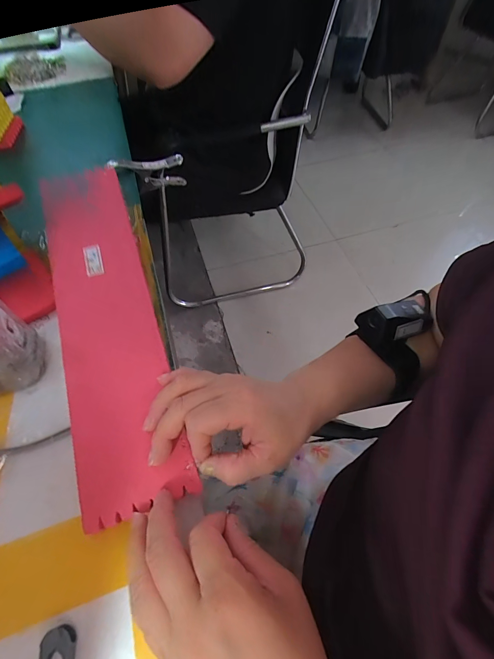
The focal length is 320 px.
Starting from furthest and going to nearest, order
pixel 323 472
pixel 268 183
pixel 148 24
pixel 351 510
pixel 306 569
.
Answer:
pixel 268 183 > pixel 148 24 > pixel 323 472 > pixel 306 569 > pixel 351 510

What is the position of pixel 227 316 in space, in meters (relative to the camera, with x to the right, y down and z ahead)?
(-0.073, -0.046, 1.180)

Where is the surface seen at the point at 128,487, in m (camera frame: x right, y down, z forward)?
(-0.083, 0.110, 0.222)

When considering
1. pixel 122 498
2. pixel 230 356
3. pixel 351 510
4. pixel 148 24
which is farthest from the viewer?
pixel 230 356

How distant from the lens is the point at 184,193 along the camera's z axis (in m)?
0.863

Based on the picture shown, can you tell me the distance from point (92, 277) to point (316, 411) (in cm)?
24.2

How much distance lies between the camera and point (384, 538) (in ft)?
0.677

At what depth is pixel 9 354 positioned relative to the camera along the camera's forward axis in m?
0.247

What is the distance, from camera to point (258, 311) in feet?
3.882

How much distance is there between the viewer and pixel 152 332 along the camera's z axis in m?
0.281

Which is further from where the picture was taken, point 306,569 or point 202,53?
point 202,53

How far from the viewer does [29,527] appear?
22.0cm

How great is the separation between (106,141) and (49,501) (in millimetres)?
534

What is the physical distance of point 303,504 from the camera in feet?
1.311

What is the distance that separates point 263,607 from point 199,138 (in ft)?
2.906

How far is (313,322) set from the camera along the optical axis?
1169 millimetres

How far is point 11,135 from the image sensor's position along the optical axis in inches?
22.80

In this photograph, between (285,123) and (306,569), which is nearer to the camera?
(306,569)

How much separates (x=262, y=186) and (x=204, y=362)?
1.935ft

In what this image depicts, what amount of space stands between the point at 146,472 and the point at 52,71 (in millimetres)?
911

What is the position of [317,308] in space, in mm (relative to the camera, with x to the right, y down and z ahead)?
(264, -77, 1189)

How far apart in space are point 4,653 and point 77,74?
0.950 metres

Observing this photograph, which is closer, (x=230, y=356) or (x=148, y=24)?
(x=148, y=24)
